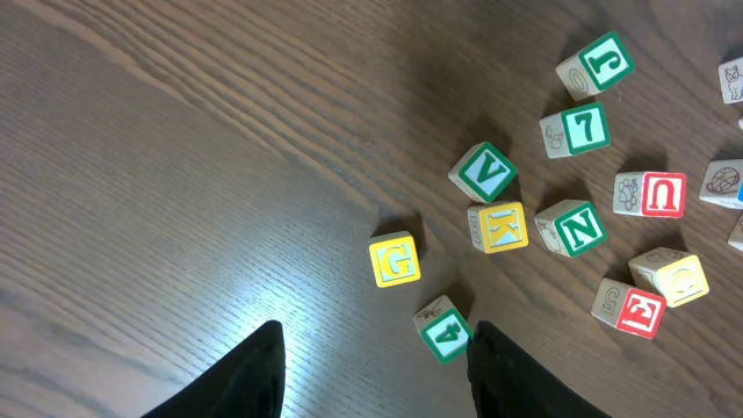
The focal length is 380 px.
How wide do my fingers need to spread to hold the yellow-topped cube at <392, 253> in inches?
The yellow-topped cube at <392, 253>: about 1.2 inches.
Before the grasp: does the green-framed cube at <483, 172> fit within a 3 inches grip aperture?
yes
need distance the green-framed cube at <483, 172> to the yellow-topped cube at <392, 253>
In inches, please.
Best guess: 3.2 inches.
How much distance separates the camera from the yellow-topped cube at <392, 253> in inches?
9.9 inches from the camera.
